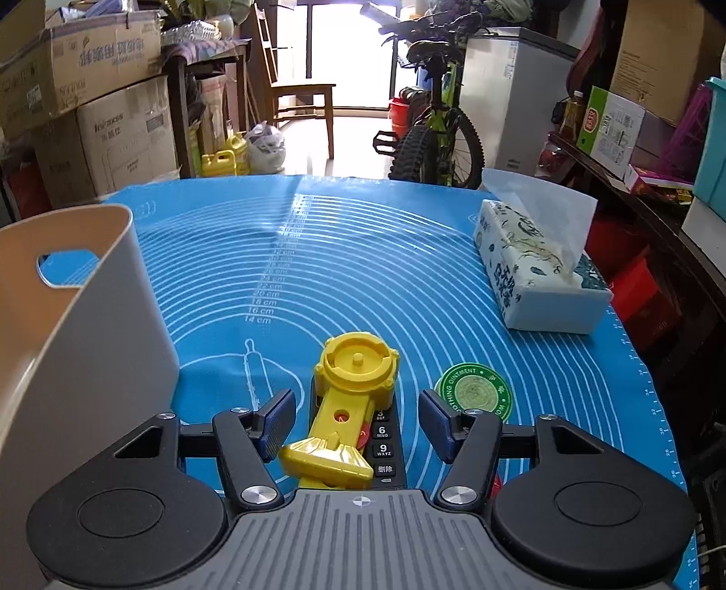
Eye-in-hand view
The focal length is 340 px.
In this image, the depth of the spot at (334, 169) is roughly 1.64 m.
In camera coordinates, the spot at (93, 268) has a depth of 0.29 m.
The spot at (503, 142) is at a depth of 1.10 m.
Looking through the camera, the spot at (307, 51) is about 2.13 m away.
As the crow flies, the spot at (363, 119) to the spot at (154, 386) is 2.89 m.
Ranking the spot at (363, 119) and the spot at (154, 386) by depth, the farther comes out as the spot at (363, 119).
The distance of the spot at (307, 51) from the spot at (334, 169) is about 1.55 m.
